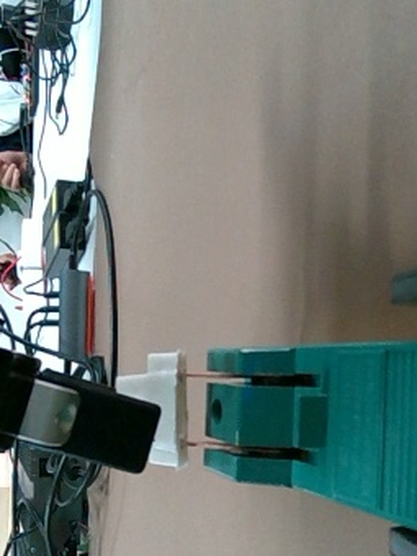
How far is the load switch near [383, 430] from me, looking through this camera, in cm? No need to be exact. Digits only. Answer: 15
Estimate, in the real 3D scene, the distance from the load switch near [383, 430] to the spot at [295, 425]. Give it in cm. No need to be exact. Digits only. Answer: 4
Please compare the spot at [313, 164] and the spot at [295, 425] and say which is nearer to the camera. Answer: spot at [295, 425]
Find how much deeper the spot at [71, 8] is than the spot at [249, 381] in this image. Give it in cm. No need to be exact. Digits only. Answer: 68
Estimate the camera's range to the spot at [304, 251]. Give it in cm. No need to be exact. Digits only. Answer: 25
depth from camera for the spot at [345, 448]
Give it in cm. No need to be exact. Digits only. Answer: 16
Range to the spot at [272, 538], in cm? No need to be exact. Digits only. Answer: 26
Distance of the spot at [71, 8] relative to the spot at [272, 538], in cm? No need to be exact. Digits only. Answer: 80
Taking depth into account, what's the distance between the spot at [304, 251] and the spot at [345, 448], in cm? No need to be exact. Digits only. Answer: 11
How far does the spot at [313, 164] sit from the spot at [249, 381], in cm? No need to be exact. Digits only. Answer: 10
